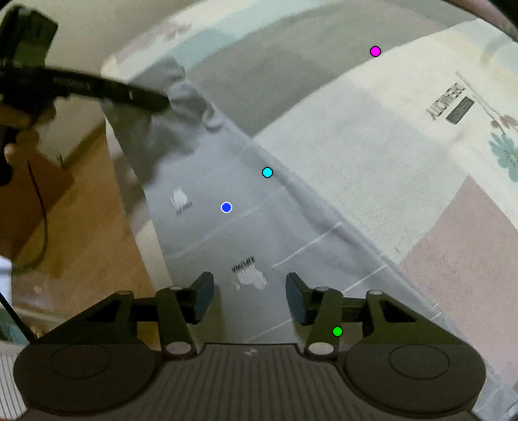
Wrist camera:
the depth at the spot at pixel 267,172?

207 millimeters

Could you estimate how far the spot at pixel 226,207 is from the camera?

203 millimeters

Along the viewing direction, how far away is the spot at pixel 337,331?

65 millimeters

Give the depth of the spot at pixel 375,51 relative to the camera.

237 millimeters

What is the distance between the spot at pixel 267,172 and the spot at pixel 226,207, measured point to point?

46 millimeters

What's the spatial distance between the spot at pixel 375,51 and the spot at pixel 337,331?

351 millimeters

